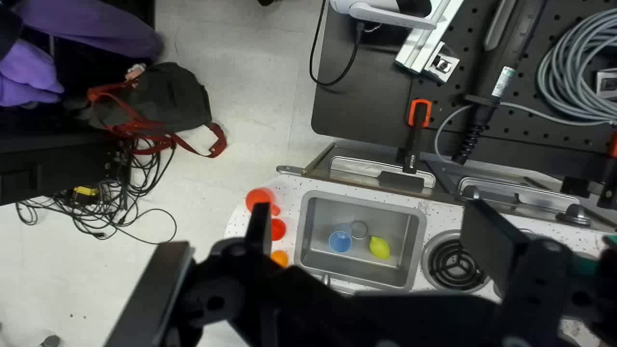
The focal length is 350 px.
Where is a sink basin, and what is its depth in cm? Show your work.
Pixel: (395, 222)
Endpoints: (298, 230), (420, 253)
Apparent size = √((420 − 298)² + (253 − 230)²) = 124 px
Physical size ≈ 25.9 cm
Depth = focal length × physical size / apparent size = 350 × 25.9 / 124 = 73.1 cm
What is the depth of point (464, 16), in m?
0.480
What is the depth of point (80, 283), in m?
1.664
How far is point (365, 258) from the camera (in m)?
0.805
